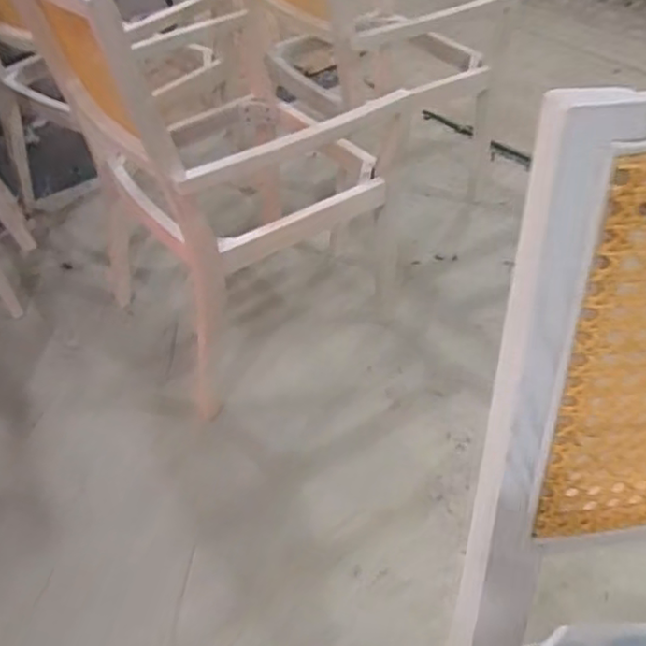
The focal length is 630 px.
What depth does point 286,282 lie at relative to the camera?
1727 millimetres

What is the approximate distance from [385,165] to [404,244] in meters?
0.463

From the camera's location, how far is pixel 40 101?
1733mm

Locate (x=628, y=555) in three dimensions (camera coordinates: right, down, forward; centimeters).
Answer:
(54.8, 41.8, 116.2)

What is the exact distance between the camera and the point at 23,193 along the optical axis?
1848 millimetres

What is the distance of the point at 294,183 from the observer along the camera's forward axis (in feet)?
5.960

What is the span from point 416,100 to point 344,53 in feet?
1.292

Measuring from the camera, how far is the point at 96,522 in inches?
48.10

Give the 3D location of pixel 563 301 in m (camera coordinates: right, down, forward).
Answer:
(0.113, -0.010, 0.303)

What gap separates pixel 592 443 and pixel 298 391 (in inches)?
44.29

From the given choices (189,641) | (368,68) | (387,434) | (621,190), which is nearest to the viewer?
(621,190)

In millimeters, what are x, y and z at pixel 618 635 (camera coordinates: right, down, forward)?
(234, 247, 513)

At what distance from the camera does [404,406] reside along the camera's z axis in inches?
56.52

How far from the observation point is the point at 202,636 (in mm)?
1083

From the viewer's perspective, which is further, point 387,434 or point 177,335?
point 177,335

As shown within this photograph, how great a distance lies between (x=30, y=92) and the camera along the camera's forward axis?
1.698 meters

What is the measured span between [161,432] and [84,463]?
167 mm

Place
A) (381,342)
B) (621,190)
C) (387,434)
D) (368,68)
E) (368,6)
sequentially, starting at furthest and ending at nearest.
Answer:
(368,68) > (368,6) > (381,342) > (387,434) > (621,190)

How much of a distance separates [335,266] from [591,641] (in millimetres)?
1347

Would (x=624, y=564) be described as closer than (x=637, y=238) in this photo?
No

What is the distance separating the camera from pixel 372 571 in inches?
45.84

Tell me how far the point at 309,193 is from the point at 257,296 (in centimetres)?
39.2
